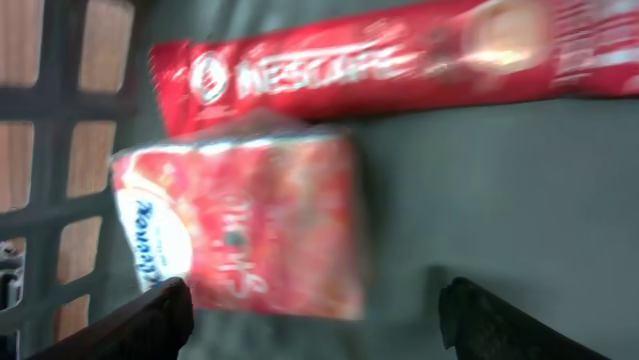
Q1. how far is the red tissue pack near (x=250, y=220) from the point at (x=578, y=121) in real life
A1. about 9.5 centimetres

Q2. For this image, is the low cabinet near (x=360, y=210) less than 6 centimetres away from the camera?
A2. I can't answer that: there isn't a low cabinet in the photo.

